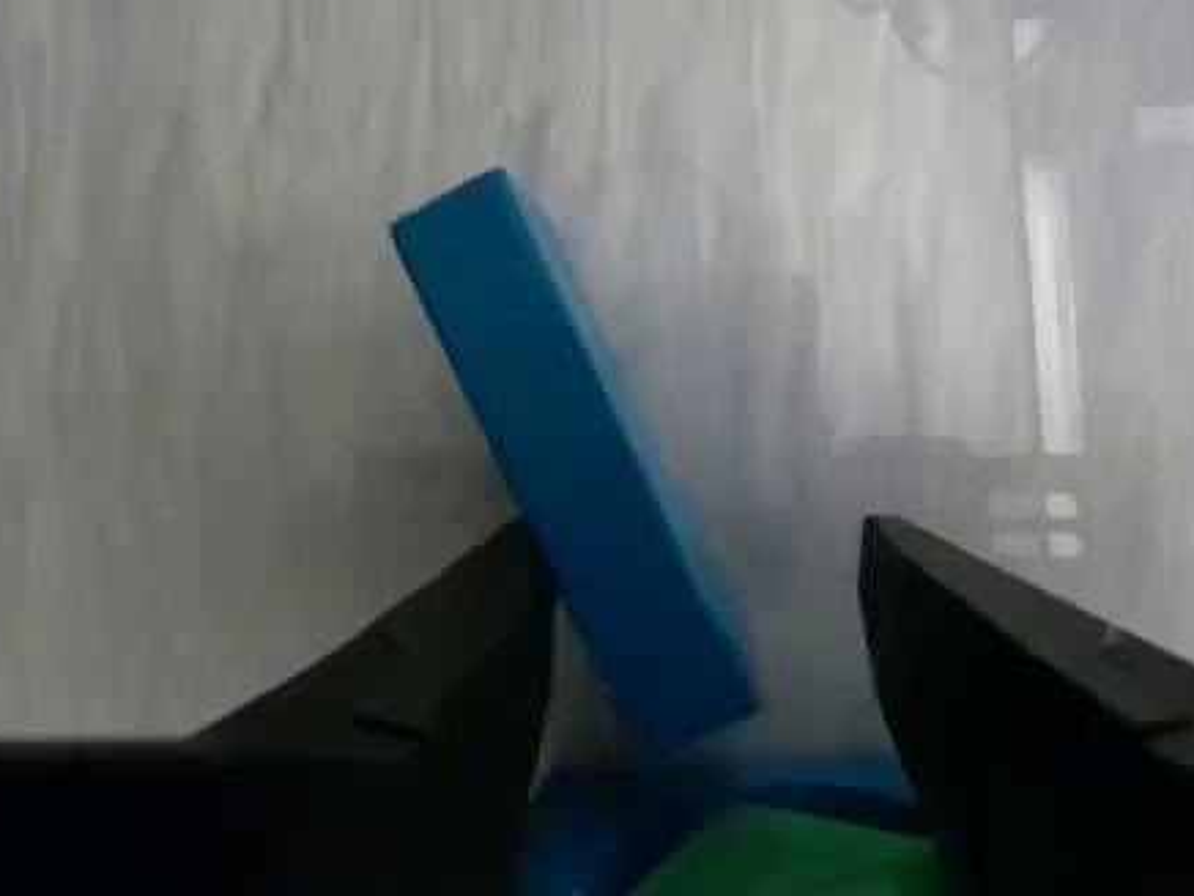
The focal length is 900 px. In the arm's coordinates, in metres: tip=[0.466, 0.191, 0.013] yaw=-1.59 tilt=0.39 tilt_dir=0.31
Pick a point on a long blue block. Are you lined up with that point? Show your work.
Long blue block: pixel (573, 458)
Going straight down, the gripper lands at: (705, 555)
Offset right in the picture ~ -0.013 m
Offset up in the picture ~ 0.012 m
Picture right, in the arm's axes = (cos(yaw), sin(yaw)) = (cos(-1.59), sin(-1.59)) = (-0.019, -1.000)
Picture up, in the arm's axes = (-sin(yaw), cos(yaw)) = (1.000, -0.019)
Move = offset right * picture right + offset up * picture up = -0.013 * (-0.019, -1.000) + 0.012 * (1.000, -0.019) = (0.012, 0.013) m
Target = tip + move = (0.466, 0.191) + (0.012, 0.013) = (0.478, 0.204) m
Length of the move = sqrt(0.012**2 + 0.013**2) = 0.018 m
Lined up (within 0.02 m)? 0.018 < 0.02, so yes
